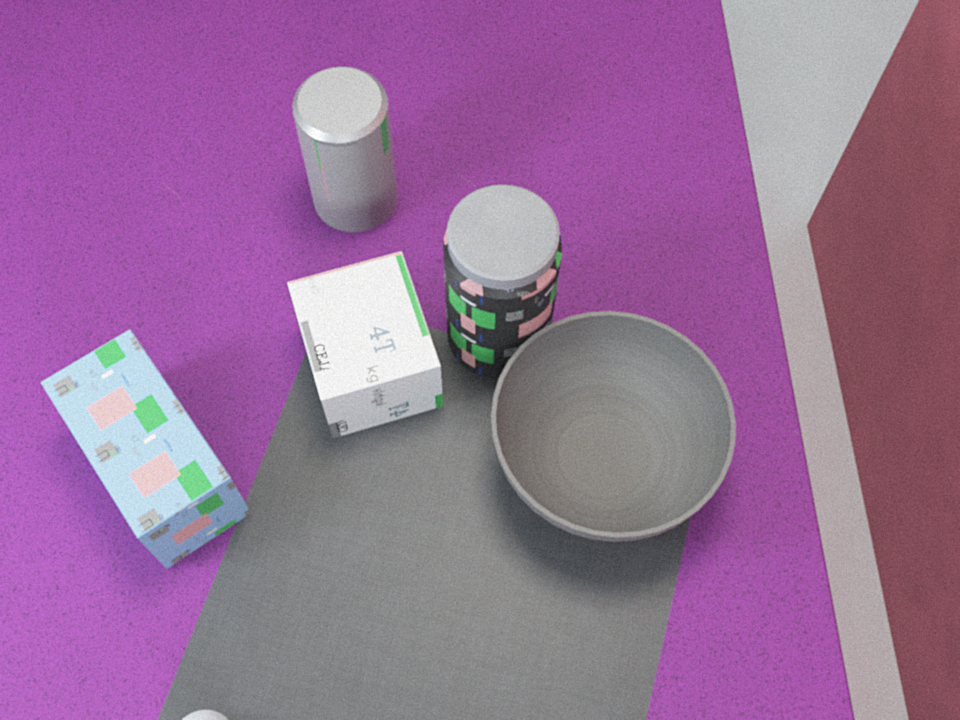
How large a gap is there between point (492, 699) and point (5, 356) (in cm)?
43.3

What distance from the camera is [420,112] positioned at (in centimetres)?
91.6

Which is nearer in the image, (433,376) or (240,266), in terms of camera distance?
(433,376)

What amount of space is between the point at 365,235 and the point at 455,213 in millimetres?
181

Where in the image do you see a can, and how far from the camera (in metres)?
(347, 147), 0.763 metres

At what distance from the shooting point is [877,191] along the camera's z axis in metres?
1.328

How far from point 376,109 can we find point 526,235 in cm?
15.6

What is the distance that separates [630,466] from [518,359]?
11.4 cm

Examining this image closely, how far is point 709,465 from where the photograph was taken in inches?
29.15

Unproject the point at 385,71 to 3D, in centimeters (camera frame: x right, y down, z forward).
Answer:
(-7.9, -24.3, 93.4)

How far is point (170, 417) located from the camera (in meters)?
0.717

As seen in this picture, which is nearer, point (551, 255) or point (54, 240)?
point (551, 255)

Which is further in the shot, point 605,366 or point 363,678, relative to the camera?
point 605,366

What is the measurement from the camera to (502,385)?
736 mm

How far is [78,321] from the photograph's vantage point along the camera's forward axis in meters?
0.830

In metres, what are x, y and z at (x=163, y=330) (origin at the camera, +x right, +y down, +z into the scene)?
(-0.236, -0.022, 0.827)

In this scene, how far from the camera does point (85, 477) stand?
77.7 cm

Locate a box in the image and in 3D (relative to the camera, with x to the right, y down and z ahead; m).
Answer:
(367, 344), at (-0.076, -0.010, 0.746)

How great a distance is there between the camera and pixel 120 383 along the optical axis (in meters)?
0.728
